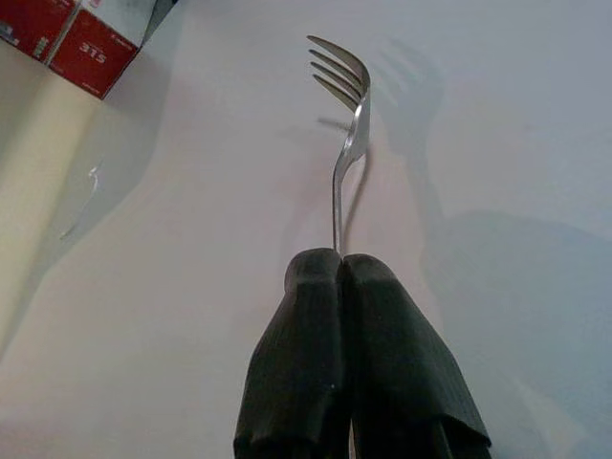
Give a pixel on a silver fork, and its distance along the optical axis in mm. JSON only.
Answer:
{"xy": [358, 136], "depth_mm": 144}

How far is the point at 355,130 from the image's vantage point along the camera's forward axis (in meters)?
0.144

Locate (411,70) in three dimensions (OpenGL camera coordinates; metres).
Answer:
(0.039, 0.062, -0.147)

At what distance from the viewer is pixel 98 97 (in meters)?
0.718

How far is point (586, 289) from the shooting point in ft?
0.281

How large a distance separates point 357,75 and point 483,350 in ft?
0.382

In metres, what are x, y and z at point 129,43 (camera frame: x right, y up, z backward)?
(-0.303, 0.318, -0.645)

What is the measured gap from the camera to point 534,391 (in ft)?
0.275

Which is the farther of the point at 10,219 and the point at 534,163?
the point at 10,219

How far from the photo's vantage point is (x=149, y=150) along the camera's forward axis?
34.5 cm

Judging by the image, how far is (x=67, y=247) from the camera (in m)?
0.430

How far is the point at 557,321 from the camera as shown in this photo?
0.086 metres

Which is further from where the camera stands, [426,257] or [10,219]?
[10,219]

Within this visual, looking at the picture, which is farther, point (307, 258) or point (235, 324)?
point (235, 324)

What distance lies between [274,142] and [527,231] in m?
0.125

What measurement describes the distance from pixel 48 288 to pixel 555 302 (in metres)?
0.477

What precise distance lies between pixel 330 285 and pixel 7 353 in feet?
1.709

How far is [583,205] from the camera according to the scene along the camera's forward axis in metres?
0.093
